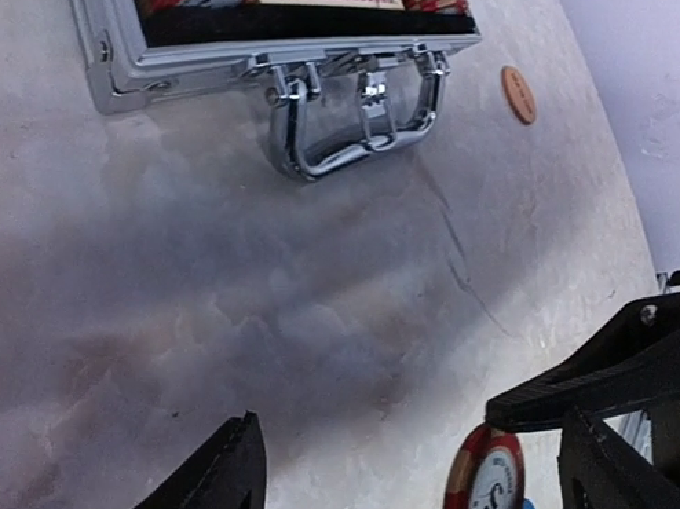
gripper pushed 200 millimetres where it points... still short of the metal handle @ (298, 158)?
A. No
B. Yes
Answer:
A
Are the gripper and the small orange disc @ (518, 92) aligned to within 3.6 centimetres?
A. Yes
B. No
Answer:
B
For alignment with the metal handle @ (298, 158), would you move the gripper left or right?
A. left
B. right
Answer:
A
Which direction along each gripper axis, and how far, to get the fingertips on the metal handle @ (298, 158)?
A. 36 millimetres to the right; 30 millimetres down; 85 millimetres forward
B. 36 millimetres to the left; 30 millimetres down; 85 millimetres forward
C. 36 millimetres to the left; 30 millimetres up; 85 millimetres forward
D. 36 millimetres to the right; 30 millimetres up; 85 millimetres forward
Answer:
C
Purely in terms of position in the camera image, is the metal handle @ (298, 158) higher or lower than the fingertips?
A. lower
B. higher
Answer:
B
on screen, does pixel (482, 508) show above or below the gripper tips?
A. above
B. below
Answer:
B
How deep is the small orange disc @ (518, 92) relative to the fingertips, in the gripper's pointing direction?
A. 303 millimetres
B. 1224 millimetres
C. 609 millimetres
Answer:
A
